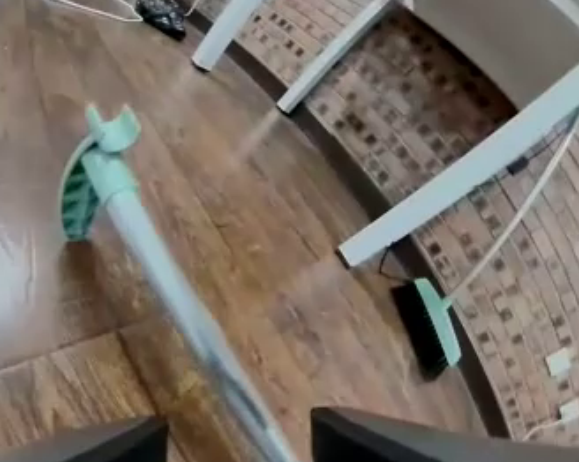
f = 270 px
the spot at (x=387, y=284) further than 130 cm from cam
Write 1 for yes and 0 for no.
0
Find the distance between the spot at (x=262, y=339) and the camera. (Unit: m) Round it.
Around 0.29 m.
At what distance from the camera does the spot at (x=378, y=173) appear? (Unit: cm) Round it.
Around 107 cm.
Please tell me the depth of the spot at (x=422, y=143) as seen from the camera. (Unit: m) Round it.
Around 1.00 m.
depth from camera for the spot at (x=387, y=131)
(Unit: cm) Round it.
Around 105 cm.
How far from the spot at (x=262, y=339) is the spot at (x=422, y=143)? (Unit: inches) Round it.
Around 39 in.
